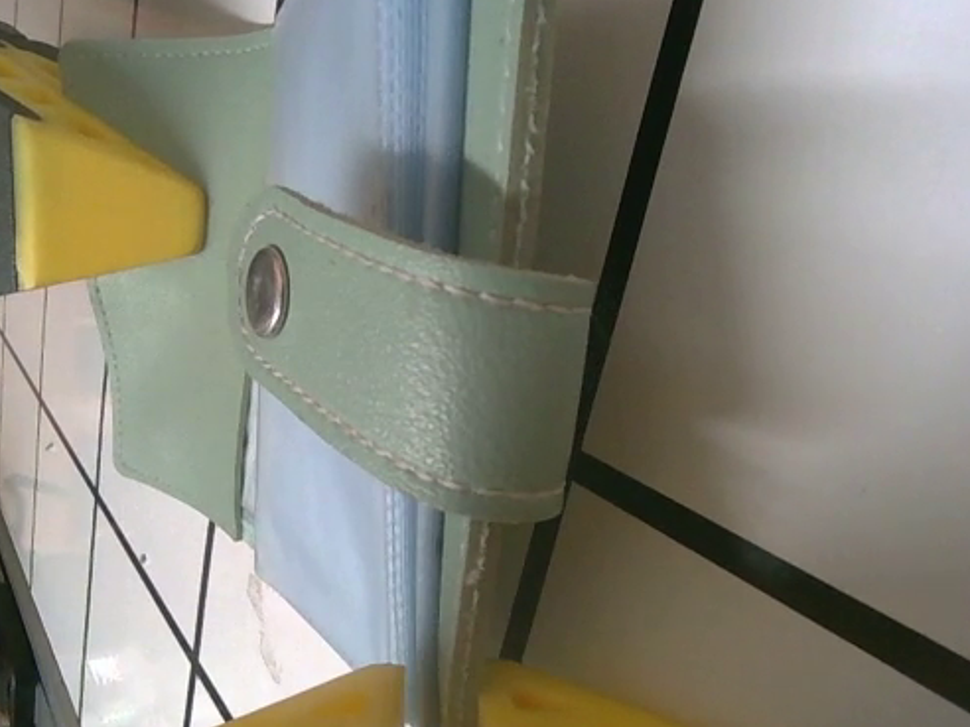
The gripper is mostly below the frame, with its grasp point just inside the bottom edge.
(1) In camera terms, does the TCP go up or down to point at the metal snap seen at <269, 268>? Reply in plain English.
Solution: Head up to aim at the metal snap seen at <269, 268>.
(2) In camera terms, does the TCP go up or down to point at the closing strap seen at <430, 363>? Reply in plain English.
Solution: Head up to aim at the closing strap seen at <430, 363>.
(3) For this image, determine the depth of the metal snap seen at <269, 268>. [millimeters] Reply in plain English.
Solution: I'd say 83 millimeters.
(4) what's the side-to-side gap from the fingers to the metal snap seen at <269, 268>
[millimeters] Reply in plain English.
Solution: 19 millimeters to the left, more or less.
